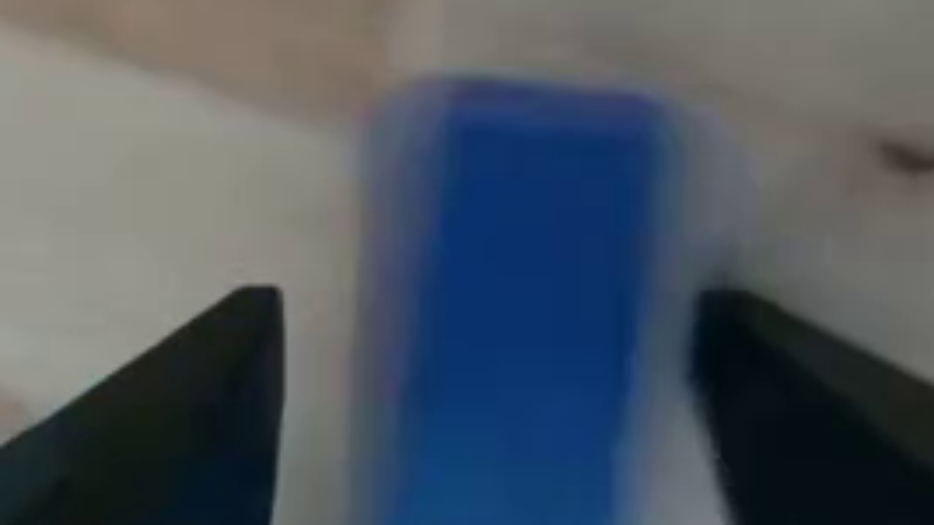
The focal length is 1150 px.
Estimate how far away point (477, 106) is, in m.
0.099
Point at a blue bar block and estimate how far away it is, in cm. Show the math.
Location: (529, 173)
Opposite edges: (389, 419), (622, 444)
Span in the image = √((622 − 389)² + (444 − 419)²) = 234 px
Actual span ≈ 2.1 cm
Distance = focal length × actual span ÷ span in the image = 1150 × 2.1 ÷ 234 = 10.3 cm
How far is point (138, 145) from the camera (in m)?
0.117
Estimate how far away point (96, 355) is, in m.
0.125
